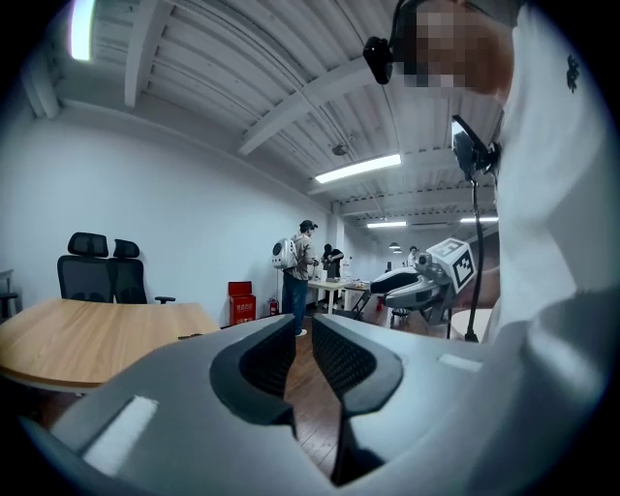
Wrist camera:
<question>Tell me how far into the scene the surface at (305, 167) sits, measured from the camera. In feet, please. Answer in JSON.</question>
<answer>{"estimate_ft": 7.0}</answer>
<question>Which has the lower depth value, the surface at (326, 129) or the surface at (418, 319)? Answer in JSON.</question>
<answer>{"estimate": "surface at (326, 129)"}</answer>
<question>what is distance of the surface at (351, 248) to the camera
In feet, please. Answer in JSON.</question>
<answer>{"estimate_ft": 12.2}</answer>
